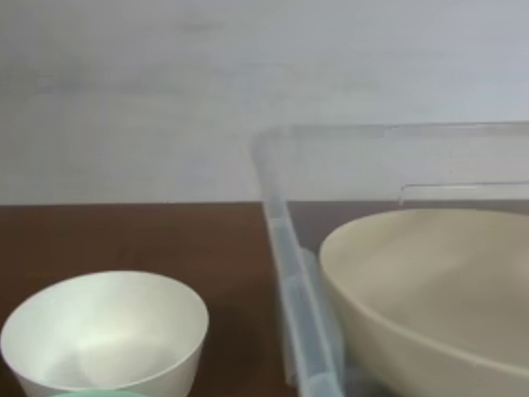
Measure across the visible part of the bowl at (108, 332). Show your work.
Physical span ≈ 11.5 cm
Opposite edges: (2, 331), (202, 339)
Span in the image = √((202 − 2)² + (339 − 331)²) = 200 px
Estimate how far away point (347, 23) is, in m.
0.549
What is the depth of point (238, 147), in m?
0.607
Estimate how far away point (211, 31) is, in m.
0.553
